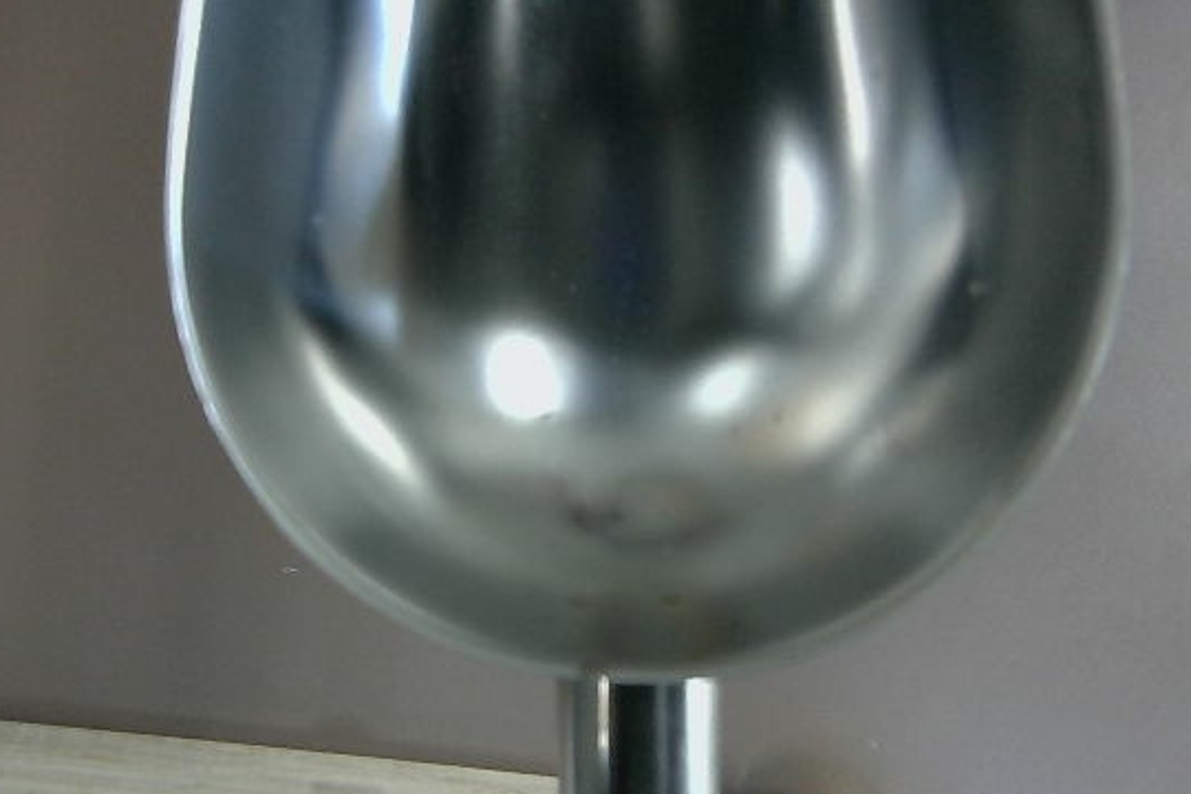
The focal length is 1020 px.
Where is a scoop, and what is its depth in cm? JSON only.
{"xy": [649, 254], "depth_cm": 11.2}
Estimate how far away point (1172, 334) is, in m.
0.445
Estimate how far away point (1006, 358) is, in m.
0.118
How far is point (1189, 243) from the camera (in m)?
0.427
